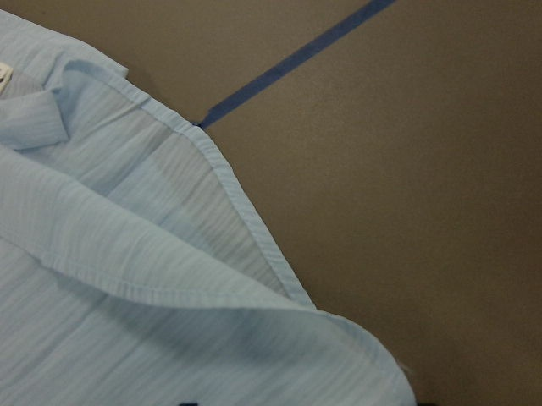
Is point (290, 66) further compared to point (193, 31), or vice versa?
point (193, 31)

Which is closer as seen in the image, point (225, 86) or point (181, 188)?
point (181, 188)

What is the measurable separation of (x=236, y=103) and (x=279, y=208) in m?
0.07

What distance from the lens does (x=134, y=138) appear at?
0.757ft

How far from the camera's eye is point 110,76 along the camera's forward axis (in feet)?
0.84

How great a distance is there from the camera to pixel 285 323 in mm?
168

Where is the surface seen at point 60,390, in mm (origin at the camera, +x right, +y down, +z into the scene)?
(-99, 88, 182)

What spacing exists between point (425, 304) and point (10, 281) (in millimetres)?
209

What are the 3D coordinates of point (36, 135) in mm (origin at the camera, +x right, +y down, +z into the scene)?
(-152, -43, 253)

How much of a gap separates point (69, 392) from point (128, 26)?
0.23 meters

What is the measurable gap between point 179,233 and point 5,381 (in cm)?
11.0

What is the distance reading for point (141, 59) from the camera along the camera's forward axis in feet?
0.86

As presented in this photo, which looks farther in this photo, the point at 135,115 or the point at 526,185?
the point at 135,115

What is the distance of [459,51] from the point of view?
203 mm

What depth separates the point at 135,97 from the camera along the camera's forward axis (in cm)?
24.4

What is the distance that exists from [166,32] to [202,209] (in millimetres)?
140

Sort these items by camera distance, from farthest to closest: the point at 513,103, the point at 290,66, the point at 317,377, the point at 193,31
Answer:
the point at 193,31, the point at 290,66, the point at 513,103, the point at 317,377

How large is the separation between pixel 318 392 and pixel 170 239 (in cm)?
9.5

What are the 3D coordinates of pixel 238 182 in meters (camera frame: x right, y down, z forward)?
(-0.018, -0.010, 0.204)

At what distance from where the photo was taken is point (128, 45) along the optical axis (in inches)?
10.63

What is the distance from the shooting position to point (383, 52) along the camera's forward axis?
214mm

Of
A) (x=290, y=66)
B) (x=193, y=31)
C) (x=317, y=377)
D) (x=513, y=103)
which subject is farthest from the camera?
(x=193, y=31)

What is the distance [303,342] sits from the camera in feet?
0.54
